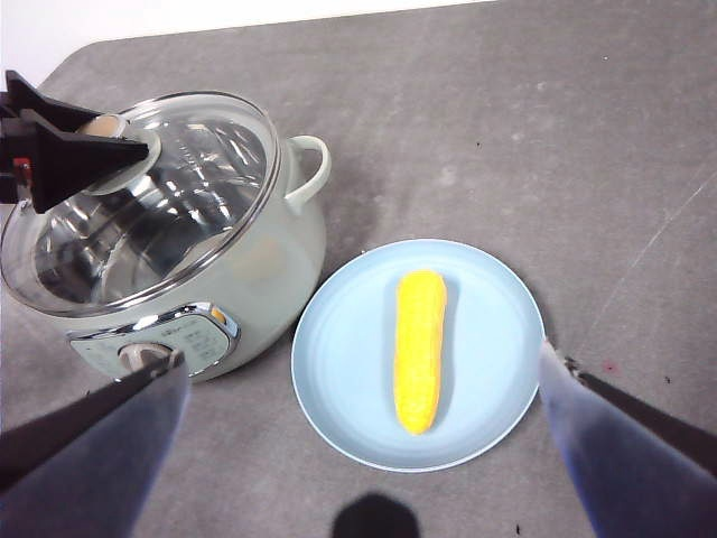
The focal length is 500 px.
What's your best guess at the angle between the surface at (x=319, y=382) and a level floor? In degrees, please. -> 23
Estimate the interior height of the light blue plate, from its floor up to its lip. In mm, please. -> 18
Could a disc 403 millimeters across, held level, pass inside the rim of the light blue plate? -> No.
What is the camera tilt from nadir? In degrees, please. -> 39
